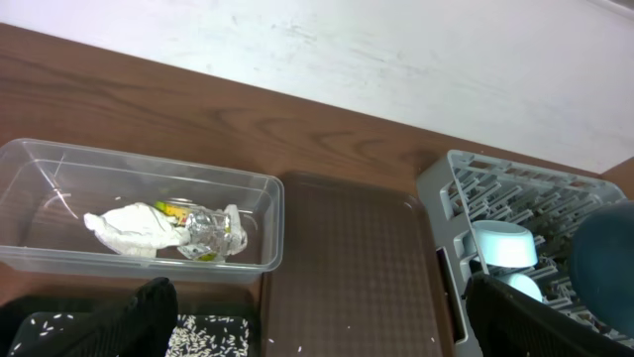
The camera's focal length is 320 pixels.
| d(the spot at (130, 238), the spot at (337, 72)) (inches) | 18.2 |
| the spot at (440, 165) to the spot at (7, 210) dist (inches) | 24.9 |
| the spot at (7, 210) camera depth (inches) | 14.2 |
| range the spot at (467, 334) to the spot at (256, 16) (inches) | 24.1 |
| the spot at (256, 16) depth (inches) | 21.5 |
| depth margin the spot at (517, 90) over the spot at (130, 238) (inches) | 10.8 |
